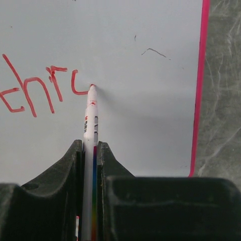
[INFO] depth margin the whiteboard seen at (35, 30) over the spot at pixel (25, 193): 108 millimetres
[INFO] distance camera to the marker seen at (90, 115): 156 millimetres
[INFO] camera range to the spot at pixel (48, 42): 155 millimetres
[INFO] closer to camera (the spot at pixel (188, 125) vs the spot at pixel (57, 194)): The spot at pixel (57, 194)
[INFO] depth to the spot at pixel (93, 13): 152 millimetres
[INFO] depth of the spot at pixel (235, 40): 427 millimetres
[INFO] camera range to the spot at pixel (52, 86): 176 millimetres
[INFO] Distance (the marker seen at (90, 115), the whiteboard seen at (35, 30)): 72 millimetres
